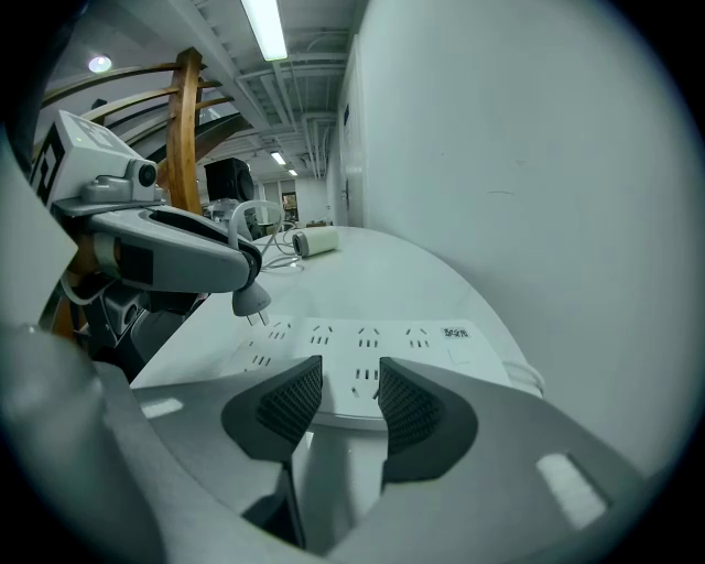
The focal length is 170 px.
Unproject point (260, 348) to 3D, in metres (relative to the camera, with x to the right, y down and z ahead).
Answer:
(-0.085, 0.064, 0.137)

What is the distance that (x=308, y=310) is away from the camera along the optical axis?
0.231 meters

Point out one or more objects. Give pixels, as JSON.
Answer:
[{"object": "plain white wall", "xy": [529, 165]}, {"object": "prongs", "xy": [262, 317]}, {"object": "wooden post", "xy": [191, 121]}]

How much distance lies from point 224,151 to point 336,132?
100.23 inches

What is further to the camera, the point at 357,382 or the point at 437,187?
the point at 437,187

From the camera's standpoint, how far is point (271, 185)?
11.039 feet

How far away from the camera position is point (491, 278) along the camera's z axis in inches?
9.77

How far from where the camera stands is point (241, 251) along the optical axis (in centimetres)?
9.0

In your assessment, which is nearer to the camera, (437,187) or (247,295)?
(247,295)

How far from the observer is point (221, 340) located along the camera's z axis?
0.173 metres

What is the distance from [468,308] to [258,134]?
3592mm

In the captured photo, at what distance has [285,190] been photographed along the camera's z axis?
345.0cm

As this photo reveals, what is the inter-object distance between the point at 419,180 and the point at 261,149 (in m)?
3.827

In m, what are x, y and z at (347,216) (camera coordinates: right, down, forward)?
(-0.059, -0.690, 1.780)

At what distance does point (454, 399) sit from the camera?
5.2 cm

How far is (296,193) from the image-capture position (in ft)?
11.461

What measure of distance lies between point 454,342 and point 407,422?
0.090 m

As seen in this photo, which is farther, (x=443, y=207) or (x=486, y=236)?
(x=443, y=207)
